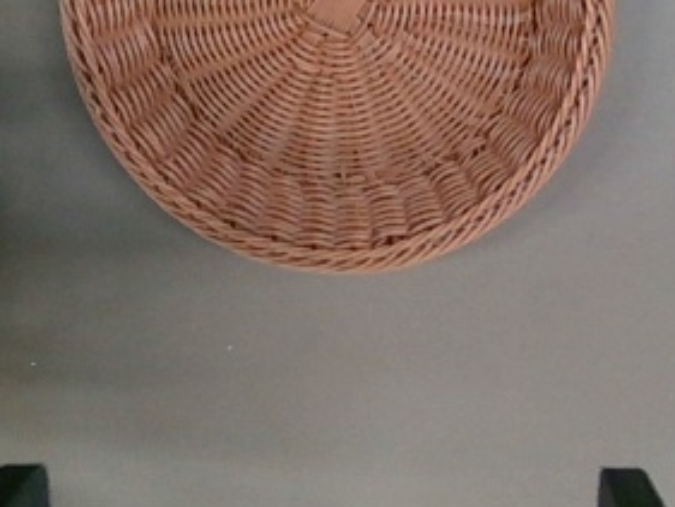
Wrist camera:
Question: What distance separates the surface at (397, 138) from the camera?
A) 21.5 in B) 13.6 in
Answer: A

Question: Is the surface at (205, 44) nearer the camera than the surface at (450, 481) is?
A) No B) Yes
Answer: B

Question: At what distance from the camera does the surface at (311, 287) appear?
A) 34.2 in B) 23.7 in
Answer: B

